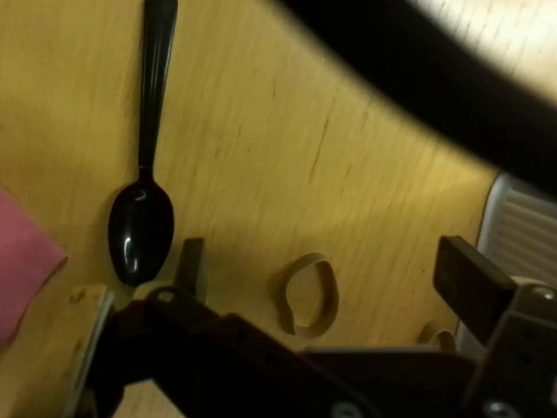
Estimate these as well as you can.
Estimate depth: the spot at 346,114. Answer: 24.0cm.
Depth to the black spoon at pixel 142,217, please. Answer: 22.7cm.
i need the depth for the spot at 205,53 Answer: 22.5cm.
